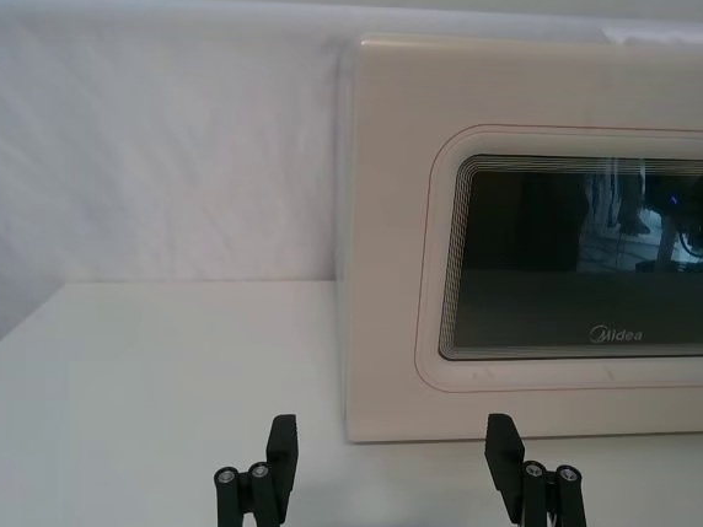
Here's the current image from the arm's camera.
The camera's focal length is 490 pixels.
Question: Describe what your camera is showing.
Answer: A cream Midea microwave with a dark, reflective window stands on a white surface against a pale, wrinkled backdrop, with two black gripper fingers at the bottom of the view.

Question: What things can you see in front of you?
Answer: I can see a microwave oven, a white table surface, a pale cloth-like backdrop and my two black gripper fingers.

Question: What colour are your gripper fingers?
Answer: Black.

Question: Range to the door at pixel (391, 214) (m)?
Answer: around 0.250 m

